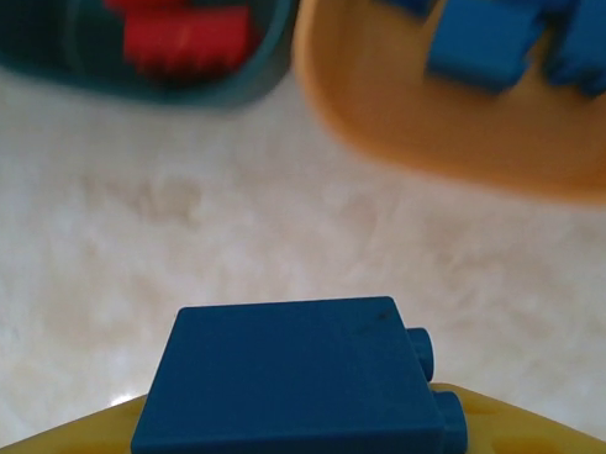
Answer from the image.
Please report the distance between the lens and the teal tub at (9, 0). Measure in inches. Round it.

10 inches

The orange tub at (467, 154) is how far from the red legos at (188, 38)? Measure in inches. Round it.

6 inches

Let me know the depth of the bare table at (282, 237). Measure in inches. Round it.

10 inches

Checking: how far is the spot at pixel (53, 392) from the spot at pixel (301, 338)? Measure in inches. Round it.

11 inches

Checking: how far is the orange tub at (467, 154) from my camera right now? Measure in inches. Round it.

10 inches

